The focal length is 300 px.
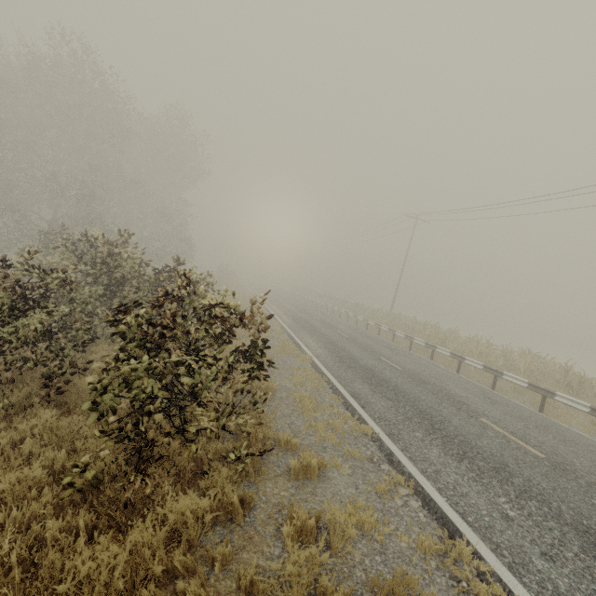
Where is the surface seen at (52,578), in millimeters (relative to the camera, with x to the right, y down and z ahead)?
(-2314, 2648, 2811)

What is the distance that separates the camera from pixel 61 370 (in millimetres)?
5520

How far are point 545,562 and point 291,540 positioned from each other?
3332 mm

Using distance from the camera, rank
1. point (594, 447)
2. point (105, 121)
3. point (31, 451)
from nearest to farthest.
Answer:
1. point (31, 451)
2. point (594, 447)
3. point (105, 121)

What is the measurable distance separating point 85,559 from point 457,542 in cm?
428

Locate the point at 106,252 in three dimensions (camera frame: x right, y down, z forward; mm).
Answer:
(-5845, -1379, 9102)

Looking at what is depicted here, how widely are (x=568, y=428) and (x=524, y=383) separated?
2.26 metres

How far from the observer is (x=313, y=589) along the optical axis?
320 cm

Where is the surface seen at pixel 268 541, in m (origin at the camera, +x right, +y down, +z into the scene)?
(-0.36, 3.01, 3.68)

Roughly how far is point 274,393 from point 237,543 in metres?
4.66

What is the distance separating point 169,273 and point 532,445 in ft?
35.6

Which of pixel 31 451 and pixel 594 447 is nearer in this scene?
pixel 31 451

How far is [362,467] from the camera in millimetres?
5582

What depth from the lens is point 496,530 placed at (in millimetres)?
4312

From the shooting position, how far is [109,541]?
3303mm

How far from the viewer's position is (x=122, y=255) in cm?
898

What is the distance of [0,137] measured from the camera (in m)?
18.4

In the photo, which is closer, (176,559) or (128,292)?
(176,559)

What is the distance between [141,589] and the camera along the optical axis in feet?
9.06

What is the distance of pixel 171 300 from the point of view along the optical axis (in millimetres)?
4418

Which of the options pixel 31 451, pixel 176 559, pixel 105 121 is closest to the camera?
pixel 176 559

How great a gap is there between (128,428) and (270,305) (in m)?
24.6

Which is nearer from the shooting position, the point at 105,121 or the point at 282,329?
the point at 282,329
